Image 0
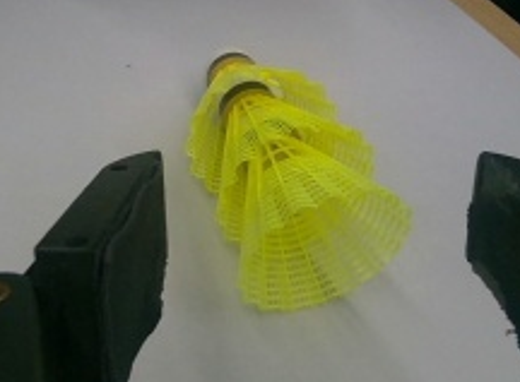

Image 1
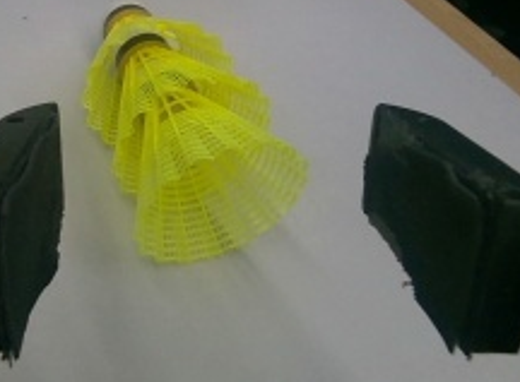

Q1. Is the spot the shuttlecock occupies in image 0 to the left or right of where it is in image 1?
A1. Right

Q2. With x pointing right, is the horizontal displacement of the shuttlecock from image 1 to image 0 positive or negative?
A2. Positive

